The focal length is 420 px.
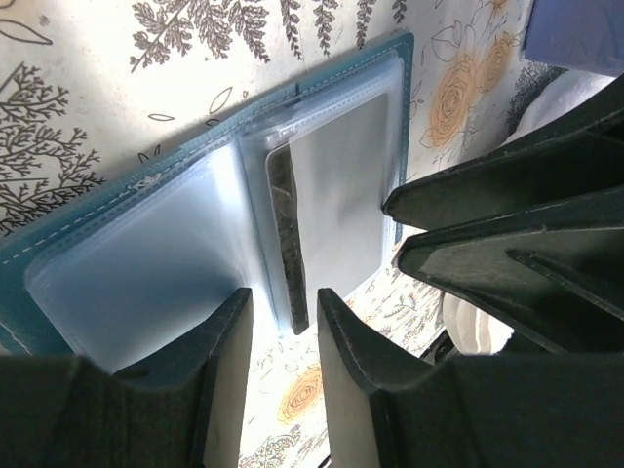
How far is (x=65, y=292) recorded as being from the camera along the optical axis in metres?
0.089

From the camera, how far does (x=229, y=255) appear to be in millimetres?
130

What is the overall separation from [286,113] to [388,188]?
0.067 meters

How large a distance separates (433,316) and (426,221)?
194mm

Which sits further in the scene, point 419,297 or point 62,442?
point 419,297

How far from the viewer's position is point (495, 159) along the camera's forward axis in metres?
0.158

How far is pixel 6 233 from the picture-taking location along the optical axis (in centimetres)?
8.8

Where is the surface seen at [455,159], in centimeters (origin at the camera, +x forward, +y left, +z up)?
(24.4, -8.2, 4.3)

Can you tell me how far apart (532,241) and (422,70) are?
3.46 inches

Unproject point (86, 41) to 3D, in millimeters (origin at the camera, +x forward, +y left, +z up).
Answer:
(84, 47, 40)

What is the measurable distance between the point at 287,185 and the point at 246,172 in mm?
13

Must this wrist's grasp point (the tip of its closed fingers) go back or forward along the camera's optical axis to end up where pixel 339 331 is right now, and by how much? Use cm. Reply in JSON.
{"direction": "back", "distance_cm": 5.0}

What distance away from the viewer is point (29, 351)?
0.306 feet

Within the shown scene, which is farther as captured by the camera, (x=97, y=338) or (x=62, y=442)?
(x=97, y=338)

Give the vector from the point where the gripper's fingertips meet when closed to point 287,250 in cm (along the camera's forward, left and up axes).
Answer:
(-0.9, -0.1, 1.5)

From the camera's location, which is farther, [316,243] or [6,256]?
[316,243]

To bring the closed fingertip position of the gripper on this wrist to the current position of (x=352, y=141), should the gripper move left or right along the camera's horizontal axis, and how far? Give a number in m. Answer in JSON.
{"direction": "right", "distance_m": 0.023}

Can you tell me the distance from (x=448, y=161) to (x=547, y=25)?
8.8 cm

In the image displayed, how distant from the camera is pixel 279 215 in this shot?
13.0 centimetres

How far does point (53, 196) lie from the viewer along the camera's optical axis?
0.092 m

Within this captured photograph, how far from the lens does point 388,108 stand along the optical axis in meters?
0.148

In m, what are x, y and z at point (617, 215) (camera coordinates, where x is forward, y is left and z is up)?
(0.122, -0.087, 0.005)

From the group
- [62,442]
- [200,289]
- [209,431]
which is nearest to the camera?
[62,442]

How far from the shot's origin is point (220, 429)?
3.23 inches

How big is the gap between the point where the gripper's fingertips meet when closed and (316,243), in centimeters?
2.0

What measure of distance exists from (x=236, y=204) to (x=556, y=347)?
120 mm

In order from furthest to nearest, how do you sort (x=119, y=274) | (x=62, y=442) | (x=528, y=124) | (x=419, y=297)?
(x=419, y=297) → (x=528, y=124) → (x=119, y=274) → (x=62, y=442)
